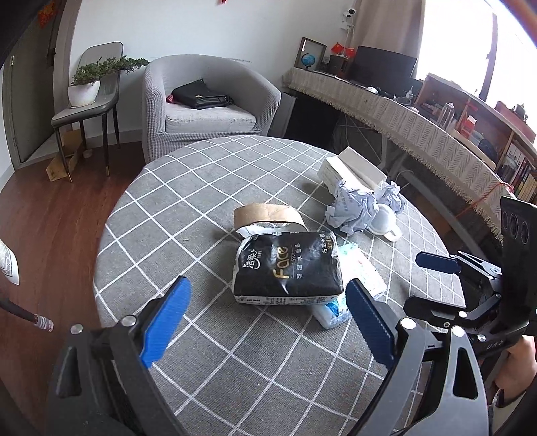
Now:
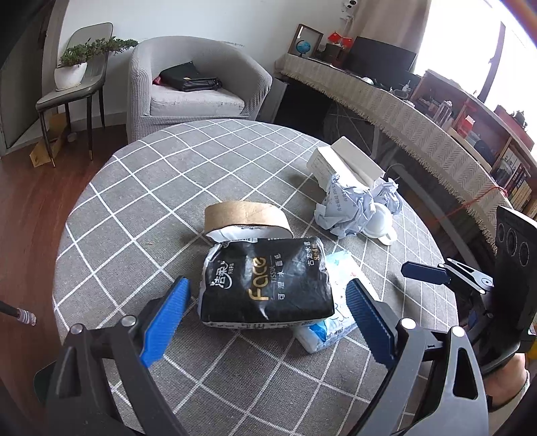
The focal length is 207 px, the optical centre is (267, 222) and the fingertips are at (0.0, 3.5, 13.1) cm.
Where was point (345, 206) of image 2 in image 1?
[351, 207]
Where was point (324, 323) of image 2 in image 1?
[337, 300]
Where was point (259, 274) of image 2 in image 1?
[282, 259]
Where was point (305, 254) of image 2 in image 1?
[320, 244]
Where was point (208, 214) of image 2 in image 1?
[237, 214]
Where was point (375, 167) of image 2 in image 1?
[378, 172]
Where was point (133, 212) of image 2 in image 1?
[169, 215]
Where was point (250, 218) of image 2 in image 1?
[272, 216]
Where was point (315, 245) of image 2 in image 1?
[328, 237]
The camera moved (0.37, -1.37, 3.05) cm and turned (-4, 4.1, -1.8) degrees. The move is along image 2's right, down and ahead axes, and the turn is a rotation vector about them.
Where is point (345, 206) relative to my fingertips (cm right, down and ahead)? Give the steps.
Same point in image 1: (351, 207)
Lens distortion: small
Without the rotation = (351, 207) rotated by (4, -4.1, 1.8) degrees = (335, 195)
Disparity in y = 195 - 206 = -11 px
Pixels from centre = 195 - 222 = -27 px
Depth = (focal length · move down - pixels from centre · move ahead) / disparity = (207 · (-1.37) - (-27) · 3.05) / (-11) = (-283.59 - (-82.35)) / (-11) = -201.24 / (-11) = 18.3 cm
Right of the camera ≈ 7.4 cm
Down from the camera ≈ -1.5 cm
Offset = (right, down, depth) - fingertips = (7.4, -1.5, 18.3) - (0.0, 3.5, 13.1) = (7.4, -5.0, 5.2) cm
Is that point where the fingertips would close? no
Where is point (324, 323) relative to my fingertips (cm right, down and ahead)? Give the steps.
Same point in image 1: (337, 300)
Lens distortion: large, but it mostly cancels out here
Without the rotation = (337, 300) rotated by (4, -4.1, 1.8) degrees = (317, 284)
Disparity in y = 284 - 323 = -39 px
Pixels from centre = 284 - 222 = 62 px
Depth = (focal length · move down - pixels from centre · move ahead) / disparity = (207 · (-1.37) - 62 · 3.05) / (-39) = (-283.59 - 189.1) / (-39) = -472.69 / (-39) = 12.1 cm
Right of the camera ≈ 3.8 cm
Down from the camera ≈ 6.7 cm
Offset = (right, down, depth) - fingertips = (3.8, 6.7, 12.1) - (0.0, 3.5, 13.1) = (3.8, 3.2, -1.0) cm
Is that point where the fingertips would close? no
